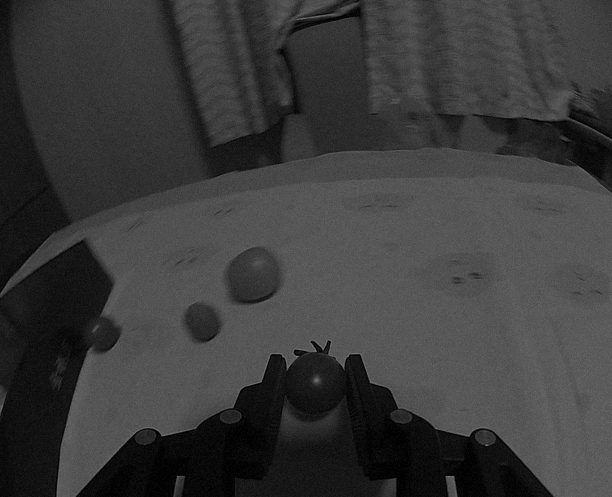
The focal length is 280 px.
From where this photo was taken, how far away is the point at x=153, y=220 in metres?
0.378
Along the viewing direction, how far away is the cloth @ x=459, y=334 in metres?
0.136
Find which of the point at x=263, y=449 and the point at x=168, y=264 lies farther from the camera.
point at x=168, y=264
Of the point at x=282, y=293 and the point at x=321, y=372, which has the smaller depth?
point at x=321, y=372
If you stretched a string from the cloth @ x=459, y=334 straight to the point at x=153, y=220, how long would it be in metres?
0.405
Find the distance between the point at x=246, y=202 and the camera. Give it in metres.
0.340
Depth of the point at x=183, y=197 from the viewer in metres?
0.426
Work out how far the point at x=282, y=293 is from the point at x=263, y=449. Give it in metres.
0.133
